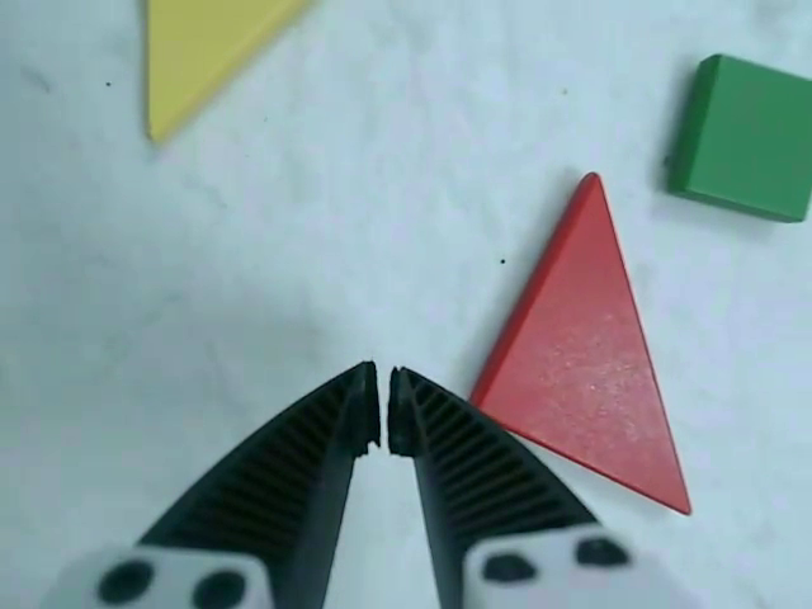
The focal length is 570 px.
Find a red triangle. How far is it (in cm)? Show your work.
Pixel: (589, 368)
Edge pixels: (474, 389), (645, 342)
Apparent span = √((645 - 474)² + (389 - 342)²) = 177 px
Real span ≈ 4.4 cm
Depth = focal length · real span / apparent span = 570 · 4.4 / 177 = 14.2 cm
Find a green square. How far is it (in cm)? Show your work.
Pixel: (749, 136)
Edge pixels: (730, 208), (766, 67)
Apparent span = √((766 - 730)² + (208 - 67)²) = 146 px
Real span ≈ 3.4 cm
Depth = focal length · real span / apparent span = 570 · 3.4 / 146 = 13.3 cm
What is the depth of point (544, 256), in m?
0.143
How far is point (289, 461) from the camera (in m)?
0.096
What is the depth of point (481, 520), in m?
0.084
